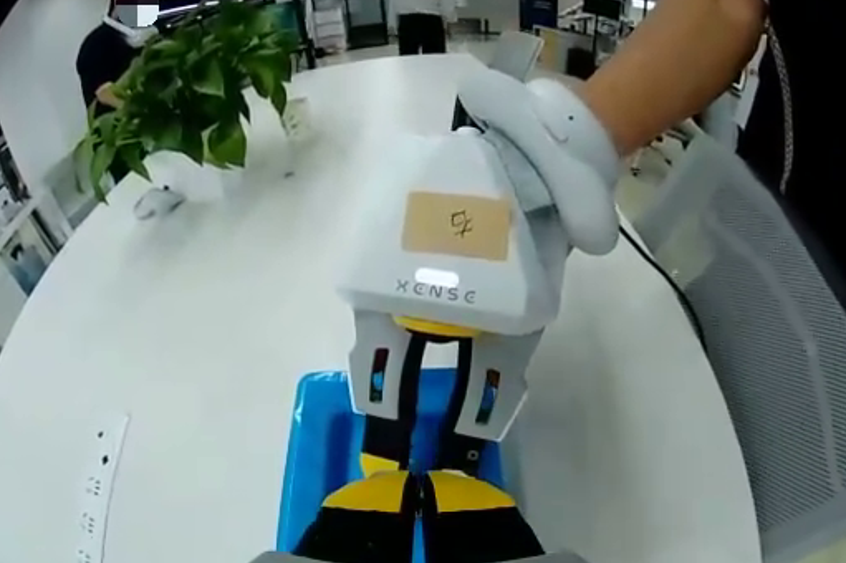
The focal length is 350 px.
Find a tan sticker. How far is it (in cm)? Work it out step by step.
Location: (462, 226)
Edge pixels: (404, 220), (509, 231)
Apparent size = √((509 - 404)² + (231 - 220)²) = 106 px
Physical size ≈ 2.5 cm
Distance = focal length × physical size / apparent size = 350 × 2.5 / 106 = 8.3 cm
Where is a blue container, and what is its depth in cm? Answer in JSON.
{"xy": [322, 466], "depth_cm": 21.6}
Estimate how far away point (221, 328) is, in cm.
31.8
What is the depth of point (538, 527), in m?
0.190
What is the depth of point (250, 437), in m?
0.243
